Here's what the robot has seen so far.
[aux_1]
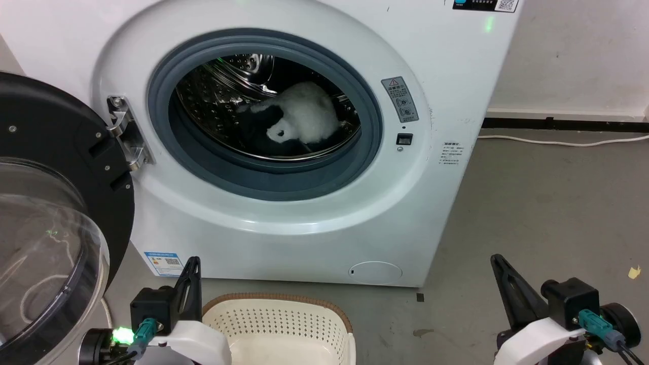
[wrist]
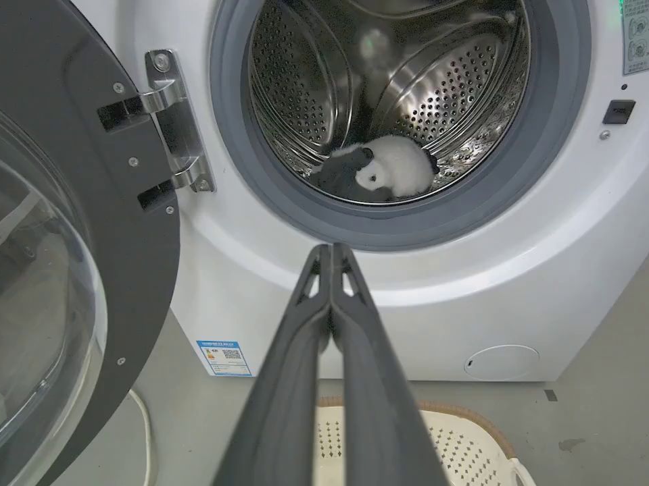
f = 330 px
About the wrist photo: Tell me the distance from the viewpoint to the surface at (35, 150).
approx. 22.1cm
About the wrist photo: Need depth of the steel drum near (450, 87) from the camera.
approx. 63.6cm
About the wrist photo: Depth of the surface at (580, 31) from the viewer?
approx. 23.8cm
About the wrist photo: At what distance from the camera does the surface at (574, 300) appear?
approx. 40.5cm
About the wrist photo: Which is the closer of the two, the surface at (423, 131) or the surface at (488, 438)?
the surface at (488, 438)
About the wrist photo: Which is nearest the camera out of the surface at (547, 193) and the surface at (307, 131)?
the surface at (547, 193)
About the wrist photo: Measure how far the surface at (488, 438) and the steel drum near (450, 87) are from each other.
approx. 60.6cm
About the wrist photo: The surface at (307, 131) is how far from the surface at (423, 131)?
approx. 25.1cm
